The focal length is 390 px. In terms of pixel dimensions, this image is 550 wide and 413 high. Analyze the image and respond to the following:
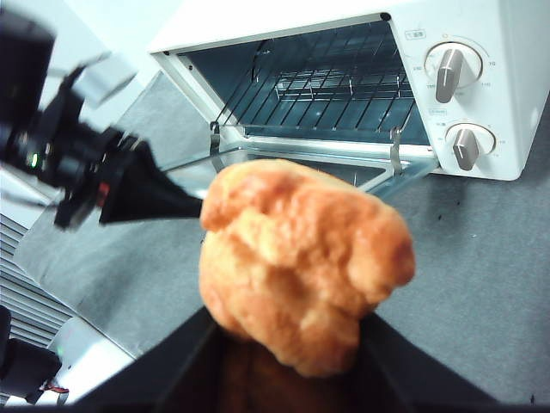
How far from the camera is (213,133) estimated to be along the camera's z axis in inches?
21.28

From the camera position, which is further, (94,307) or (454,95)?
(94,307)

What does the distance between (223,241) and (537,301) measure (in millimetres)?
298

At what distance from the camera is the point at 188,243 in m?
0.533

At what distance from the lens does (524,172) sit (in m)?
0.354

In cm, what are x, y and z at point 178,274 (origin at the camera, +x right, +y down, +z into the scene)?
(-13.5, 9.1, 50.6)

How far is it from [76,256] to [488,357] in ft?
2.020

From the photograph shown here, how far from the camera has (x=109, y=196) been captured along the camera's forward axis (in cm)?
31.9

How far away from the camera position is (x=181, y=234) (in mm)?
552

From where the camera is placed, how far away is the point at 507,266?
0.317 metres

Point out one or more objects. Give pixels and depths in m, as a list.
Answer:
- oven [516, 103]: 0.270 m
- golden bread [301, 253]: 0.079 m

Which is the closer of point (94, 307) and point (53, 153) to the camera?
point (53, 153)

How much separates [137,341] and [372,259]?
466 mm

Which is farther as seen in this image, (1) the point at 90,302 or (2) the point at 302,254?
(1) the point at 90,302

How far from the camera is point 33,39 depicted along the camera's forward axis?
10.98 inches

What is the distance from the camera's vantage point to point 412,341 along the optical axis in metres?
0.320

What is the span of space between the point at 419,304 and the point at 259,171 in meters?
0.291

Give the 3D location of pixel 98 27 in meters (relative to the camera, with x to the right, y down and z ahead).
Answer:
(-0.575, -0.558, 1.219)
